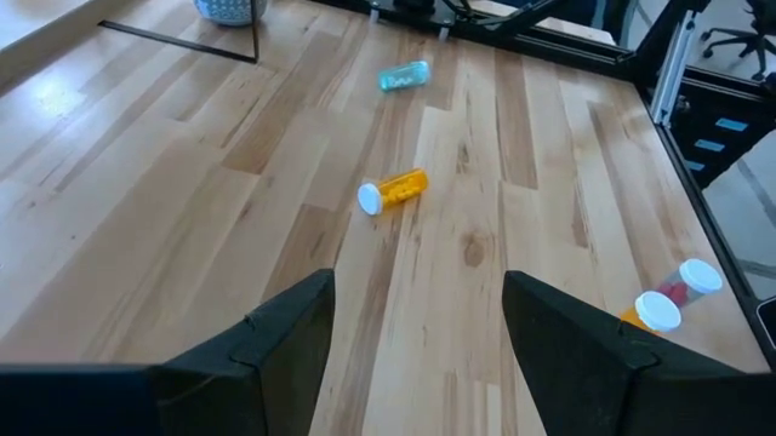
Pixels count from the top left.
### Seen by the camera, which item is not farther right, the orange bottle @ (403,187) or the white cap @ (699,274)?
the orange bottle

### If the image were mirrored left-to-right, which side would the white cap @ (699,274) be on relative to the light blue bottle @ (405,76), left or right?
left

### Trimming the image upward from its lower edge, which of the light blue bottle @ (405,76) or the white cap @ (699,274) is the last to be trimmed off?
the light blue bottle

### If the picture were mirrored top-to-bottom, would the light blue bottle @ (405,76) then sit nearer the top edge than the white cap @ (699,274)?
no

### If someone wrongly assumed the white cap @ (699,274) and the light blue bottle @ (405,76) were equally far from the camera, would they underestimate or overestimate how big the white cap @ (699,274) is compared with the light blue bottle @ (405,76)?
overestimate

